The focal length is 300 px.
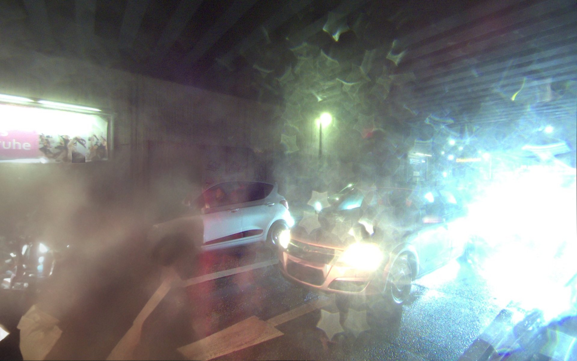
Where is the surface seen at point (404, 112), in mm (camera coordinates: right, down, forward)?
(7137, -3674, 17815)

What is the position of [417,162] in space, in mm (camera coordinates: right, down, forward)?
(10920, -1172, 24584)

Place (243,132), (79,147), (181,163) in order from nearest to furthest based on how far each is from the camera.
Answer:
1. (79,147)
2. (181,163)
3. (243,132)

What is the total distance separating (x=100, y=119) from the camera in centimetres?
944

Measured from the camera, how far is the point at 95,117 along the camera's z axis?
9.35 metres

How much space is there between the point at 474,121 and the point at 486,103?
611 centimetres

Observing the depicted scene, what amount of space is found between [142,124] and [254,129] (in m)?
4.77

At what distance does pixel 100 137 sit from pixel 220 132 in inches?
172

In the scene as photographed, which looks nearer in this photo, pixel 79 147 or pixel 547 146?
pixel 79 147

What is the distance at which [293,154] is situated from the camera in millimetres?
15251

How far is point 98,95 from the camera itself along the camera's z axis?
9.48m

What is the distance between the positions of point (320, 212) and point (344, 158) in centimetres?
1385

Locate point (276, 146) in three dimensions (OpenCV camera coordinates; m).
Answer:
(-0.41, -1.41, 14.47)

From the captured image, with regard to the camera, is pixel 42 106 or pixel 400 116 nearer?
pixel 42 106

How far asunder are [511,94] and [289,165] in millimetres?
10959

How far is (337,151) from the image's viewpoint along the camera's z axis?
1774cm

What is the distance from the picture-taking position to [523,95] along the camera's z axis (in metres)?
13.7

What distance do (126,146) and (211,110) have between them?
11.5 ft

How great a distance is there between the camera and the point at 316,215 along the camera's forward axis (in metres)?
4.65

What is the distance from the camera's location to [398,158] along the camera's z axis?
22702 mm

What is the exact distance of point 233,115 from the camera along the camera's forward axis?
1283 cm

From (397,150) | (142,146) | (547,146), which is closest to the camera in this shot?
(142,146)

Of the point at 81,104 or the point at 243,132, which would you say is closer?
the point at 81,104
